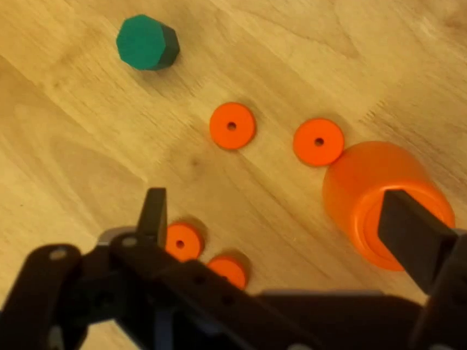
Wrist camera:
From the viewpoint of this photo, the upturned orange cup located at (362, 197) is 9.3 inches away.
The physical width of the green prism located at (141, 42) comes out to 1.9 inches.
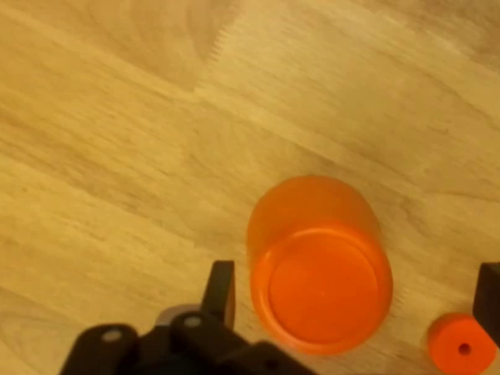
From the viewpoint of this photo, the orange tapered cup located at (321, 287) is 6.9 inches away.
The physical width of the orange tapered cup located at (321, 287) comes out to 2.1 inches.
